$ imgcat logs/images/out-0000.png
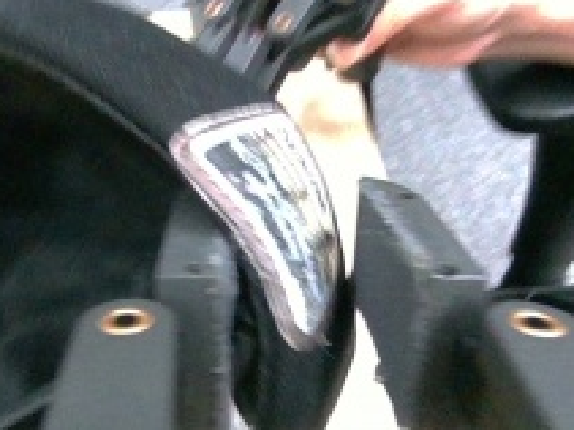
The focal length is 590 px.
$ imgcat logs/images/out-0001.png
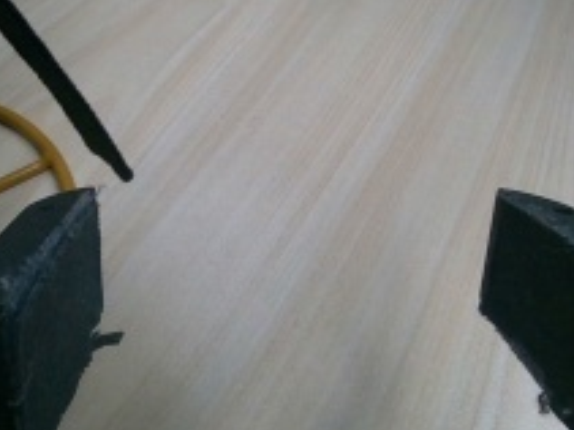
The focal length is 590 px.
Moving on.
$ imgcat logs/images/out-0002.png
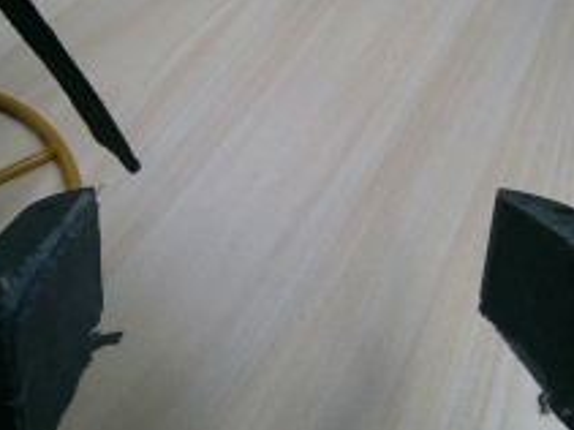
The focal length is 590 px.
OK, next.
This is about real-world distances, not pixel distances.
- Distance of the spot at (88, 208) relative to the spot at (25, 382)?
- 3.1 centimeters
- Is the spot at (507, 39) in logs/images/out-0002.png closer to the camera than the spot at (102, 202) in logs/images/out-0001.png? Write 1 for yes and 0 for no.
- 0
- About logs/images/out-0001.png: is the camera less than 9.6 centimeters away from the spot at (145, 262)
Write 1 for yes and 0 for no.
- 0
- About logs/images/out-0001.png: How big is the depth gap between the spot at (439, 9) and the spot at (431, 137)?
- 4.5 centimeters
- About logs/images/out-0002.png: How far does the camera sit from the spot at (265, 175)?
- 19.4 centimeters
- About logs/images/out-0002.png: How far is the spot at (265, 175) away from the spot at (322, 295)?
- 4.7 centimeters
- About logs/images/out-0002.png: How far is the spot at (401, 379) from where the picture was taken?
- 15.5 centimeters
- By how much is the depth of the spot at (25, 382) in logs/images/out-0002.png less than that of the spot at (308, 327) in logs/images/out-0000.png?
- 2.1 centimeters
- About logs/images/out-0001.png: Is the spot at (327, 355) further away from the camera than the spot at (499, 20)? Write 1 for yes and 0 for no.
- 0
